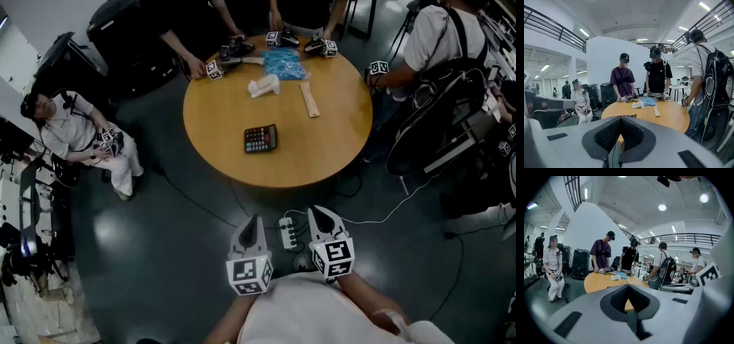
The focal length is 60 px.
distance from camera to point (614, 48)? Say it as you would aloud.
Two hundred fifty-one centimetres.
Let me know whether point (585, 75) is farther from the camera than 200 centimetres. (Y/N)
Y.
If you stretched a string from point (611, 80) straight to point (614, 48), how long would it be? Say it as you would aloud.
Two hundred ten centimetres.
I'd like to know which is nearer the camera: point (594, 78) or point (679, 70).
Point (594, 78).
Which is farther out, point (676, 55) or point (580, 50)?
Point (676, 55).
